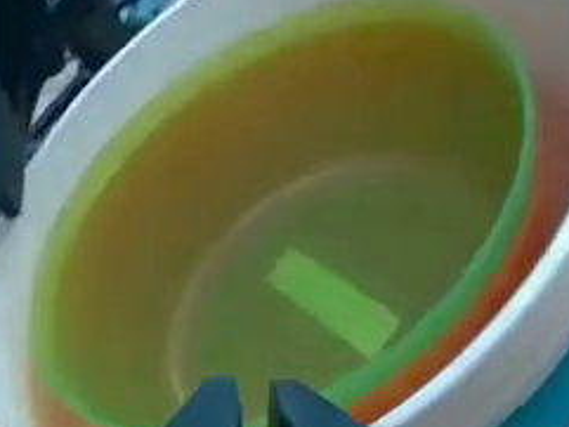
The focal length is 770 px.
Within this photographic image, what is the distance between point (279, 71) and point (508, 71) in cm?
6.3

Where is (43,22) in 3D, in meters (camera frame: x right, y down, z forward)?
(-0.072, -0.057, 0.228)

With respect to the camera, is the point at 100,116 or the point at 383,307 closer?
the point at 383,307

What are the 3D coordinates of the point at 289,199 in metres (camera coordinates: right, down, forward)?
(0.001, -0.004, 0.216)

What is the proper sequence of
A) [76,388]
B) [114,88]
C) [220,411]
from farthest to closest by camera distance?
[114,88]
[76,388]
[220,411]

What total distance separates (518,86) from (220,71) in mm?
81

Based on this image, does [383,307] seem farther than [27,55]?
No

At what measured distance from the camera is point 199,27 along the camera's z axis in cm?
21.3

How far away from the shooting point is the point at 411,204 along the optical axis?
19.5cm

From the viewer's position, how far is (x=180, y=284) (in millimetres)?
212

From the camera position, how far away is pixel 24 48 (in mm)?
228

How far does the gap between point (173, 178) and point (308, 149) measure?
0.124 feet

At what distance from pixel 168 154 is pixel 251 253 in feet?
0.12

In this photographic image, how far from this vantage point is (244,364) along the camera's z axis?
7.52 inches

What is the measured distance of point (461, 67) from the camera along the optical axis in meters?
0.18

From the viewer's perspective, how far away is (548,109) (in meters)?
0.16

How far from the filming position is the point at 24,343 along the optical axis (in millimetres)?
176
